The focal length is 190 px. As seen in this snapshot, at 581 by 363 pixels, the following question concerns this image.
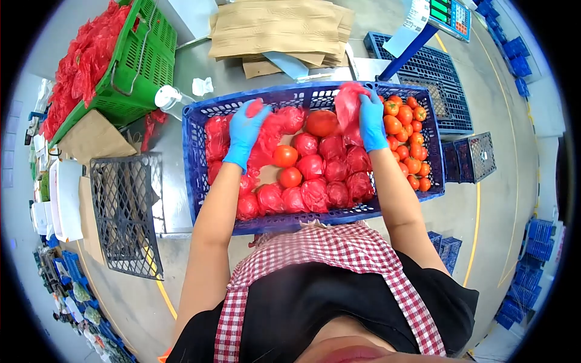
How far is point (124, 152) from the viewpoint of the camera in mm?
482

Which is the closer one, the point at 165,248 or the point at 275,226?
the point at 275,226

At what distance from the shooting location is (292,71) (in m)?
0.550

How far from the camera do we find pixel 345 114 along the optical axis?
0.380 metres

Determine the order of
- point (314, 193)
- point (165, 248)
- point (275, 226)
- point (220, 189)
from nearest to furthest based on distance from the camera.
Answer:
1. point (220, 189)
2. point (275, 226)
3. point (314, 193)
4. point (165, 248)

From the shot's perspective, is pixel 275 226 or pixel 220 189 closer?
pixel 220 189

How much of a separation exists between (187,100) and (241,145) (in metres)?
0.302

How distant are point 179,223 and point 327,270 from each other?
0.623 meters

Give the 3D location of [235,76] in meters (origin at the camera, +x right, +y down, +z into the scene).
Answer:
(-0.207, -0.414, 0.643)

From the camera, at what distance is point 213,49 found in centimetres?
47.2

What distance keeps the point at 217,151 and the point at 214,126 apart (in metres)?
0.074

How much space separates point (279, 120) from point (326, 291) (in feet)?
1.086

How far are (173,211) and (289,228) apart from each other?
19.20 inches

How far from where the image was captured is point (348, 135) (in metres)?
0.486

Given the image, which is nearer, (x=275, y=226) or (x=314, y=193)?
(x=275, y=226)

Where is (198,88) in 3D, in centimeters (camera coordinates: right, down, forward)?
(-31.7, -32.7, 55.8)

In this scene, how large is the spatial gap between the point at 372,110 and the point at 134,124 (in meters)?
0.870

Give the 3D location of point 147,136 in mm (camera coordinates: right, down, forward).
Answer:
(-562, -175, 582)

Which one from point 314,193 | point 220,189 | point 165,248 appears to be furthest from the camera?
point 165,248

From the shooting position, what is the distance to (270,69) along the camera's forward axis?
0.550 m

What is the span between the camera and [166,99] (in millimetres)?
396

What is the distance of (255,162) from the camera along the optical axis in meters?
0.442

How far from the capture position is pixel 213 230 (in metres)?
0.312
